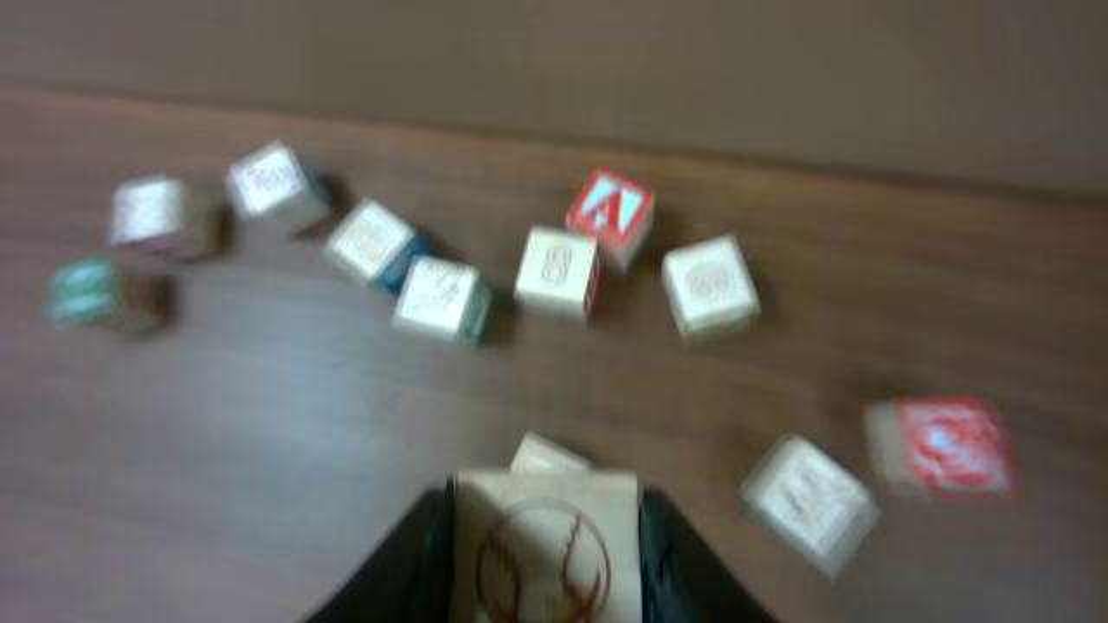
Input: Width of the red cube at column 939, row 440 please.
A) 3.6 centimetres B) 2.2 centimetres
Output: A)
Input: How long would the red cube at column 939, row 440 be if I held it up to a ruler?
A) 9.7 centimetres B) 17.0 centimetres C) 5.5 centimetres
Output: C)
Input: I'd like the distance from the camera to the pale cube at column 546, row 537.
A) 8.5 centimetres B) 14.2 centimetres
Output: A)
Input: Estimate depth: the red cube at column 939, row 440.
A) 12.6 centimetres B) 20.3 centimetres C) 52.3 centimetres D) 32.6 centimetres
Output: B)
